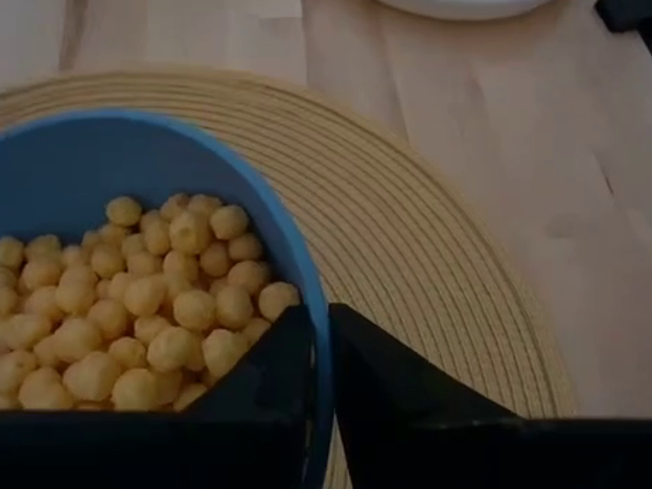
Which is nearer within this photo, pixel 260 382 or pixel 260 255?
pixel 260 382

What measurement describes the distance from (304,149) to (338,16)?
10.0 centimetres

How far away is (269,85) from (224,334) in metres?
0.161

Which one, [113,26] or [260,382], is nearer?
[260,382]

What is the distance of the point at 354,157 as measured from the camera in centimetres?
22.6

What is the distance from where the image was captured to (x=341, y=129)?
23.3 cm

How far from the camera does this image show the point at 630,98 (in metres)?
0.259

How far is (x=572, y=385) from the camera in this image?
0.189m

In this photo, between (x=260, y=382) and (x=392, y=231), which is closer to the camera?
(x=260, y=382)

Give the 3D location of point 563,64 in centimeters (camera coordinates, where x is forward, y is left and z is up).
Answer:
(26.6, -13.1, 10.0)

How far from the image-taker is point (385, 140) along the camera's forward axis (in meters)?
0.232

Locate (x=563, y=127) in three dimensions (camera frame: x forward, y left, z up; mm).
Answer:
(247, -121, 60)

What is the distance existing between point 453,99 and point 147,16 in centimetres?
18.2

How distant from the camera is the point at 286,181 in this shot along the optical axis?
216 millimetres

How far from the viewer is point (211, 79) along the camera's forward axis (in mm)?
242

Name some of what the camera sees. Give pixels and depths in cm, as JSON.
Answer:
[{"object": "cereal", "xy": [119, 348], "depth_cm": 12.6}]

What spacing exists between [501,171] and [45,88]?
239 millimetres

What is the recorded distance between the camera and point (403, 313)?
7.63 inches
